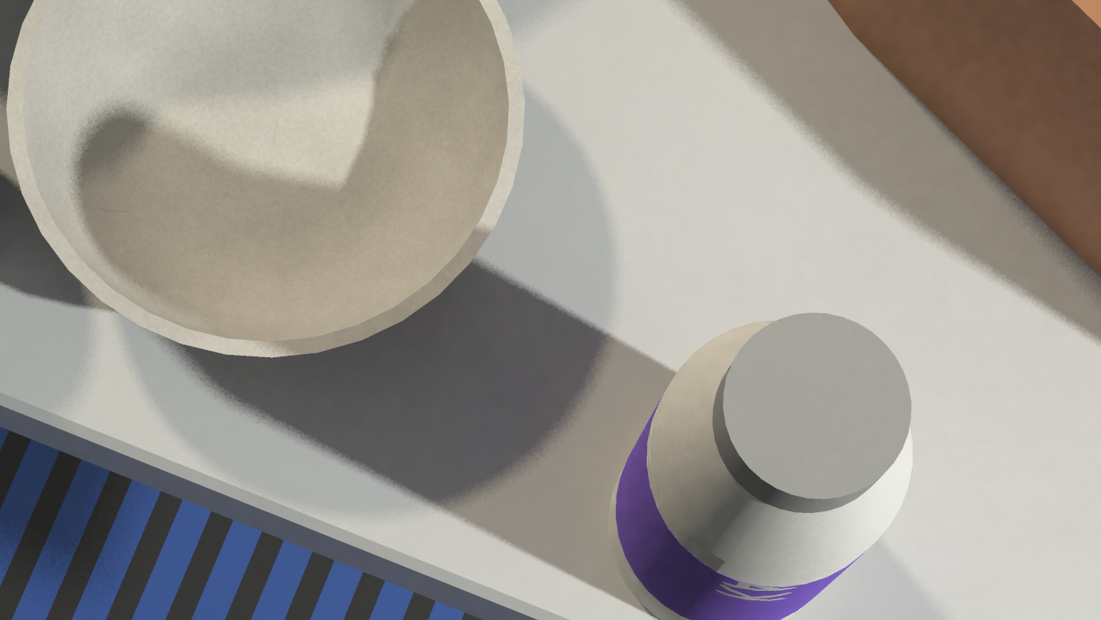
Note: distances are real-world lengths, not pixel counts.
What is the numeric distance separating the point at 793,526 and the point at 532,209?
0.128 metres

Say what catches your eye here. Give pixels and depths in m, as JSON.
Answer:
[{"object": "bottle", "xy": [764, 470], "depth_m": 0.490}]

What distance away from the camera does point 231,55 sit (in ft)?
2.013

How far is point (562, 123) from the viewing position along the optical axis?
0.620 meters

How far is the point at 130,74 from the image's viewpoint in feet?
1.996

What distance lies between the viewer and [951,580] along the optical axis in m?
0.605

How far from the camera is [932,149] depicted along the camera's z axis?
62.5 centimetres

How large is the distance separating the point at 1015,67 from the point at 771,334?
110 millimetres

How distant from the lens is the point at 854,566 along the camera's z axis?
60.4cm

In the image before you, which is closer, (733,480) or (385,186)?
(733,480)

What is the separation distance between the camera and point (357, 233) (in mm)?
607

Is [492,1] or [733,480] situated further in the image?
[492,1]

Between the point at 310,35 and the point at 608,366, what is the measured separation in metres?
0.088

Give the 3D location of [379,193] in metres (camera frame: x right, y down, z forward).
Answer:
(-0.033, -0.023, 0.609)

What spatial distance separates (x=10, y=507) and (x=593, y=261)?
97.3 cm

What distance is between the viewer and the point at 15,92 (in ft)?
1.914

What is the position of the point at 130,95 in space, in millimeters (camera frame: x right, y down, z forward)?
(-82, -42, 608)

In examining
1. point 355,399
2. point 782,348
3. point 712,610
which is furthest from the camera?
point 355,399
